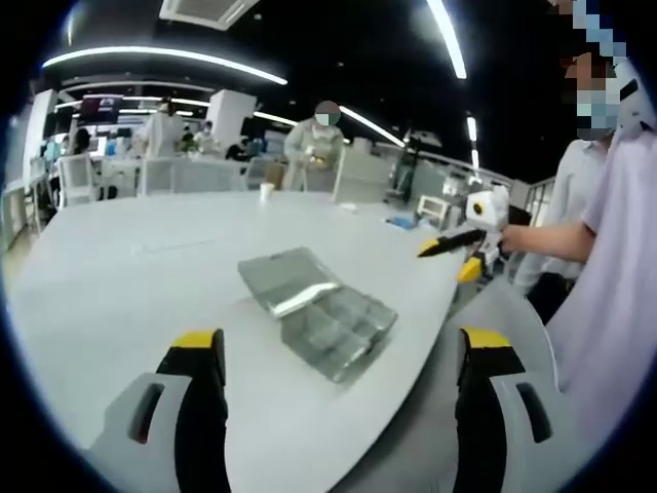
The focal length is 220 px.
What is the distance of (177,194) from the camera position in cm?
89.8

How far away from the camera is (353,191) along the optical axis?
1.46 metres

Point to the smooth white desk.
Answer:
(124,277)

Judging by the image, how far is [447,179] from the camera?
515.4cm

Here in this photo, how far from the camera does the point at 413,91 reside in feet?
10.87

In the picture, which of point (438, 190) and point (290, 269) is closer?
point (290, 269)

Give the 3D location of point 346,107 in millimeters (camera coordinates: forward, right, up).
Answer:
(4497, 233, 3114)

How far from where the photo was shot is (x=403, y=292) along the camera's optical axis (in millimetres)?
509

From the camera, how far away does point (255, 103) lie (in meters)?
4.71

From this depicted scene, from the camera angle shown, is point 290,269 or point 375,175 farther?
point 375,175

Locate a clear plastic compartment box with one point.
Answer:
(318, 314)

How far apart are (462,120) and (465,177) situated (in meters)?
1.72

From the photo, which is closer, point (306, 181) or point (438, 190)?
point (306, 181)

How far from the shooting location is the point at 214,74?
10.970 ft

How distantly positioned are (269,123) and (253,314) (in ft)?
18.91

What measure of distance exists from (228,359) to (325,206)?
1.08 metres

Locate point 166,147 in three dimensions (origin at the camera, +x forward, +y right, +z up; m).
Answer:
(1.612, -1.770, 0.957)

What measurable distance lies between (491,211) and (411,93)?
171.39 inches

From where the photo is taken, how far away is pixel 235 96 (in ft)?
13.96
